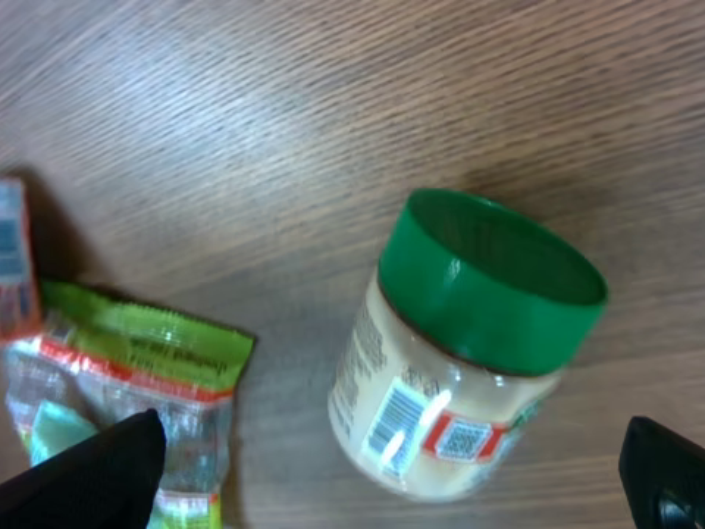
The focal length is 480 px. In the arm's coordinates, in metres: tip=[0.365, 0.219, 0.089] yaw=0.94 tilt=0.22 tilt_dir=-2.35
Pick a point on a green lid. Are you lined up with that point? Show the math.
Green lid: pixel (489, 285)
Going straight down, the gripper lands at: (421, 344)
Error right in the picture ≈ 0.017 m
Error up in the picture ≈ 0.020 m
Picture right, in the arm's axes = (cos(yaw), sin(yaw)) = (cos(0.94), sin(0.94)) = (0.590, 0.808)
Picture up, in the arm's axes = (-sin(yaw), cos(yaw)) = (-0.808, 0.590)
Move = error right × picture right + error up × picture up = 0.017 × (0.590, 0.808) + 0.020 × (-0.808, 0.590) = (-0.006, 0.026) m
Goal = tip + move = (0.365, 0.219) + (-0.006, 0.026) = (0.359, 0.245) m
Distance to move = √((-0.006)² + 0.026²) = 0.027 m
Lined up (within 0.02 m)? 0.027 ≥ 0.02, so no
